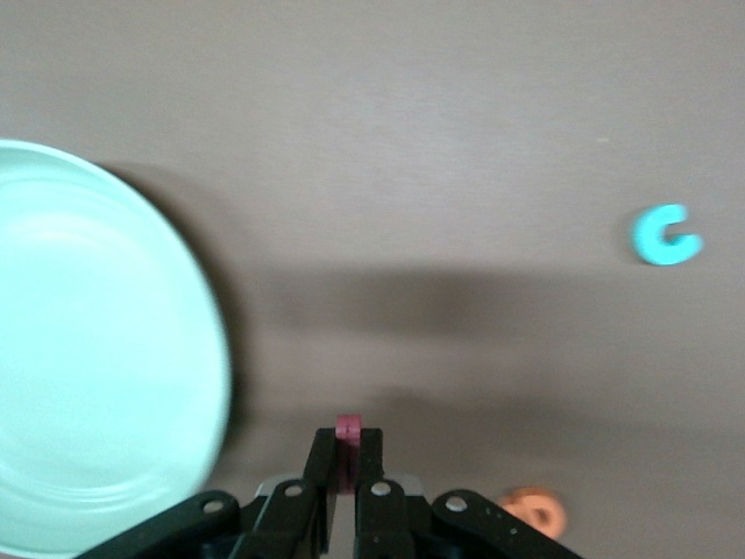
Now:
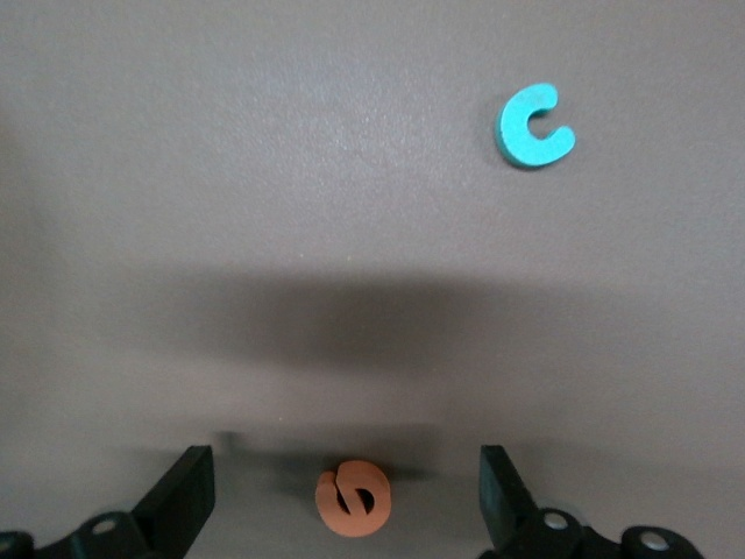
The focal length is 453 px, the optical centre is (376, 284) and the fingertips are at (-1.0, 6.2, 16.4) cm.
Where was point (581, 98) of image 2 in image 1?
[704, 211]
